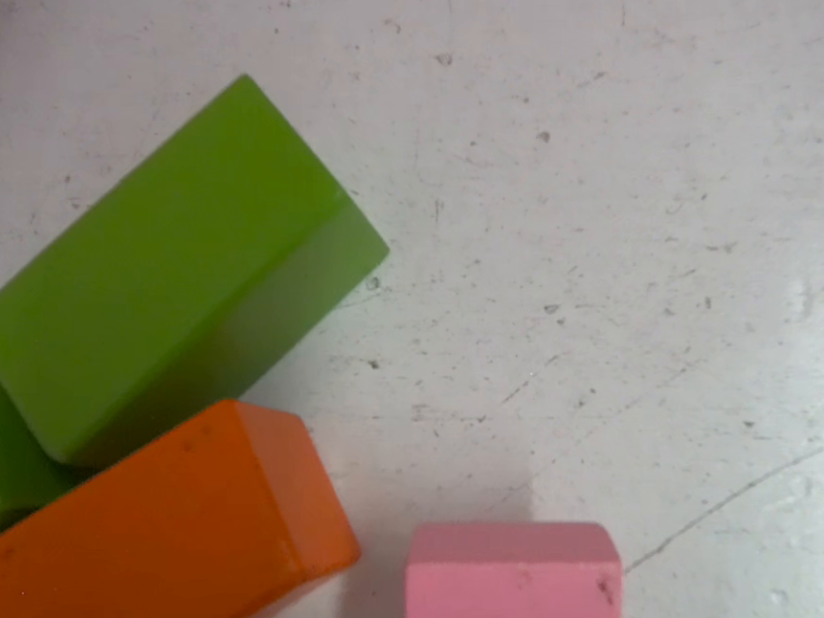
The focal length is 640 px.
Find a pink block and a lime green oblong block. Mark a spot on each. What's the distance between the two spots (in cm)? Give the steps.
Pink block: at (512, 590), depth ~ 8.4 cm
Lime green oblong block: at (218, 252), depth ~ 10.2 cm
Gap in the image plane ~ 6.4 cm
Depth gap = 10.2 - 8.4 = 1.8 cm
Distance = sqrt(gap in the image plane**2 + depth gap**2) = sqrt(6.4**2 + 1.8**2) = 6.6 cm
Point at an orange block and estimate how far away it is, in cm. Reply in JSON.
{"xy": [211, 522], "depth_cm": 9.6}
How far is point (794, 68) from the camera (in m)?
0.130
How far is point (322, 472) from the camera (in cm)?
12.1
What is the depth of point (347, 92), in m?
0.137
